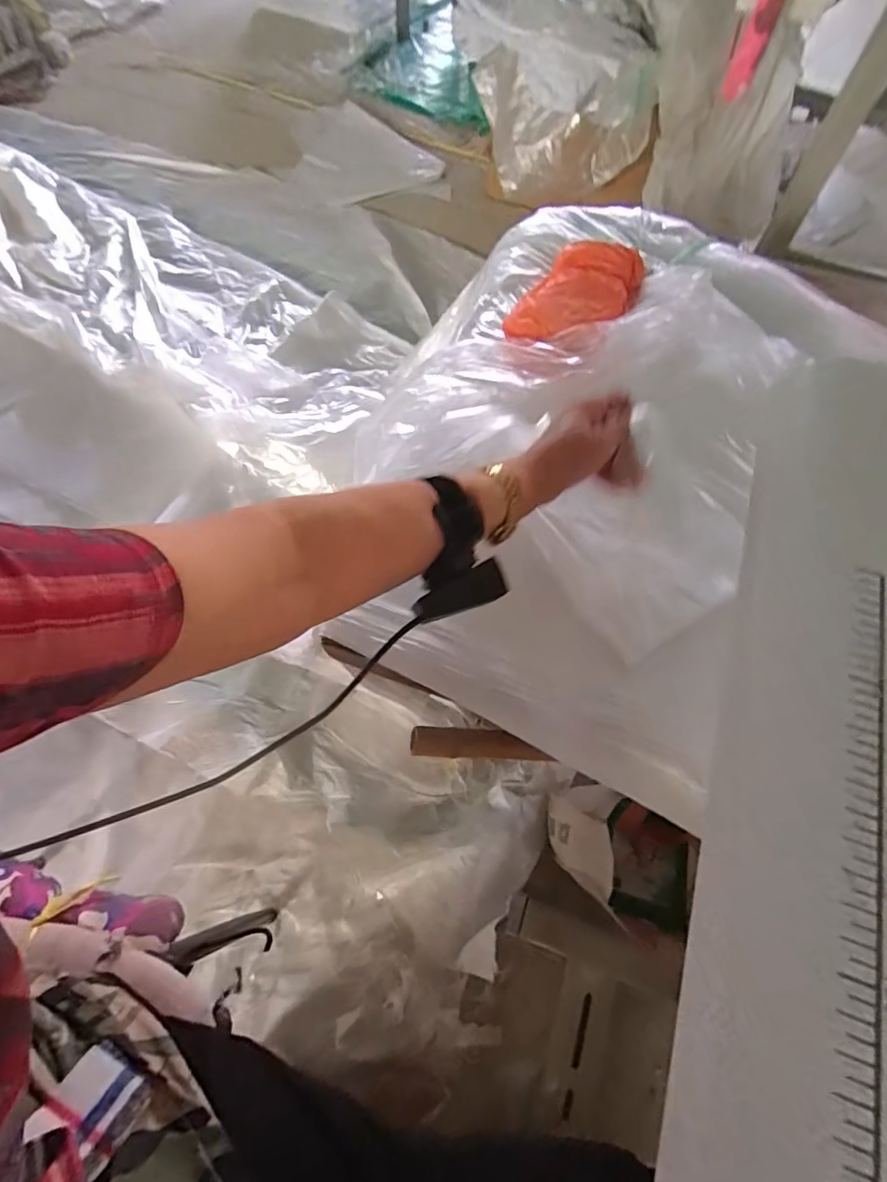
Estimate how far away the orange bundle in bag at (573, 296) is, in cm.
66.1
